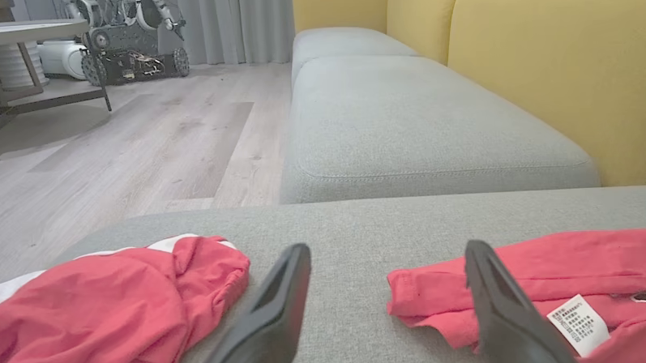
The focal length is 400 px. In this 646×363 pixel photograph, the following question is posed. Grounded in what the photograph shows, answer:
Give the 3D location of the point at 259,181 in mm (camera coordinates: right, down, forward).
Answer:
(-213, 1, 1428)

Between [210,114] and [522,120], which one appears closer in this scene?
[522,120]

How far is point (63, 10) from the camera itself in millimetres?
3316

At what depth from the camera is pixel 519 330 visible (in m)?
0.067

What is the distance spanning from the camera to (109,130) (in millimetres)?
2036

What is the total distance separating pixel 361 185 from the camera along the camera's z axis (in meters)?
0.620

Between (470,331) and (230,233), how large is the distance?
0.266 metres

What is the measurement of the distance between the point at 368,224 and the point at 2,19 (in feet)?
10.000

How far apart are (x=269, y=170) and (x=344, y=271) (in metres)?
1.202

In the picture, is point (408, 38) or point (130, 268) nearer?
point (130, 268)

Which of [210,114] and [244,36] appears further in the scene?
[244,36]

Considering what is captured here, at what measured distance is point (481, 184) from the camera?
2.032ft

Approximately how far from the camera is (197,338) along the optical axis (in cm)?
26.6

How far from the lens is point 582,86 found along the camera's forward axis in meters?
0.748

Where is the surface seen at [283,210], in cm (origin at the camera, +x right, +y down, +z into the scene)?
(-4.4, 3.3, 46.0)

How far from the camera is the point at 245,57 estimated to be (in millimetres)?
3713

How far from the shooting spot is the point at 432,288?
25.8 centimetres

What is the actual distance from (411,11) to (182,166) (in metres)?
1.357

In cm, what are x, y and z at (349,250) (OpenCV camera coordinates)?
(2.4, 6.3, 35.8)

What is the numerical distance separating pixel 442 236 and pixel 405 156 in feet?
0.969

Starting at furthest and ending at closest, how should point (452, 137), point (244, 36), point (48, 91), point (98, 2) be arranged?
point (244, 36), point (98, 2), point (48, 91), point (452, 137)

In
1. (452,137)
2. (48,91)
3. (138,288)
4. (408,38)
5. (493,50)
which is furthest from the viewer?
(48,91)

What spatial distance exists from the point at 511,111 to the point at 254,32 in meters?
3.177
